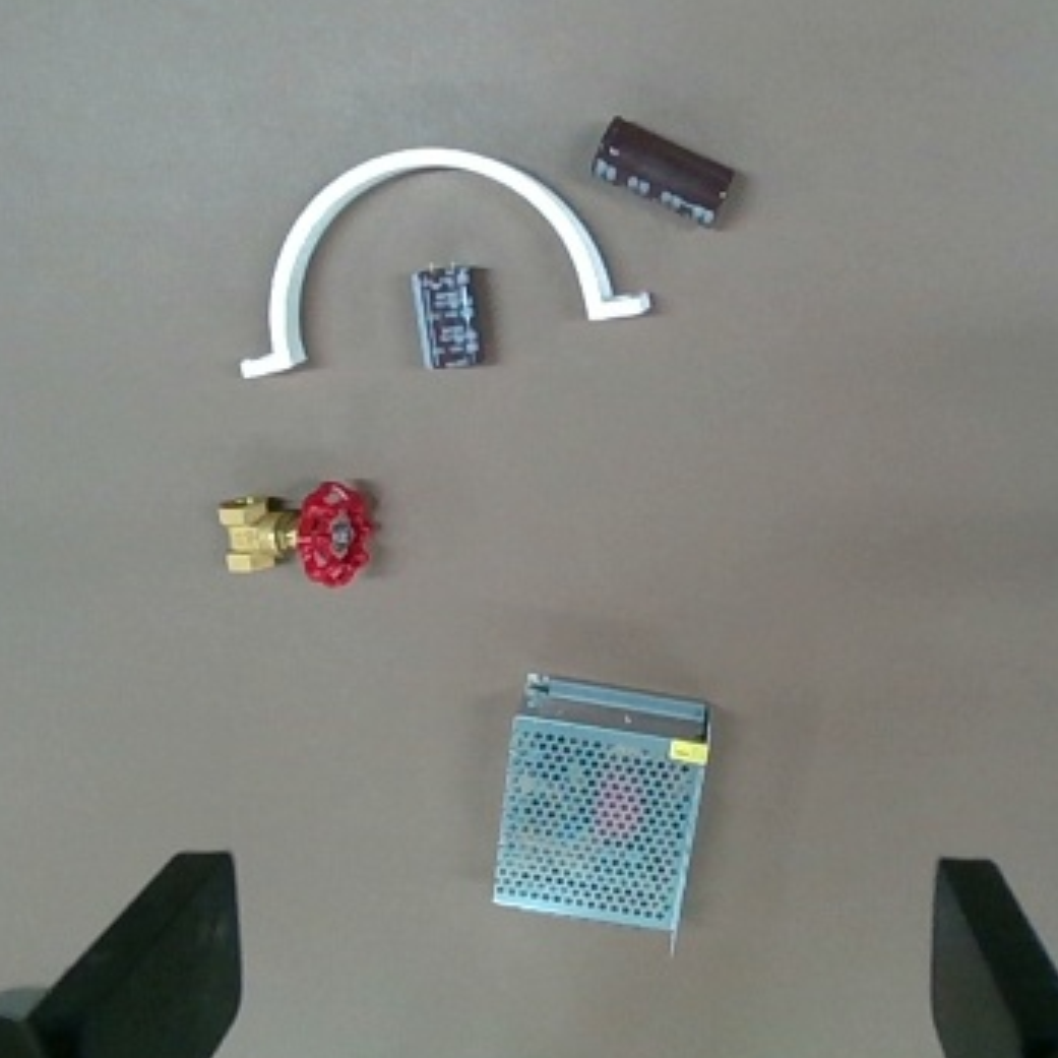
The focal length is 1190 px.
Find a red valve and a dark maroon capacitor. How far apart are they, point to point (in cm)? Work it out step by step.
Red valve: pixel (333, 522), depth ≈ 58.1 cm
Dark maroon capacitor: pixel (638, 160), depth ≈ 53.8 cm
Difference across the image ≈ 22.5 cm
Depth difference = 58.1 - 53.8 = 4.3 cm
Distance = √(difference across the image² + depth difference²) = √(22.5² + 4.3²) = 22.9 cm
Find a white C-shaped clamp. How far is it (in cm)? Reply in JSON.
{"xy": [288, 282], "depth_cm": 56.5}
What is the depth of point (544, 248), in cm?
57.4
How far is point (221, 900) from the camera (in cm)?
14.5
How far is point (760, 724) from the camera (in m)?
0.625
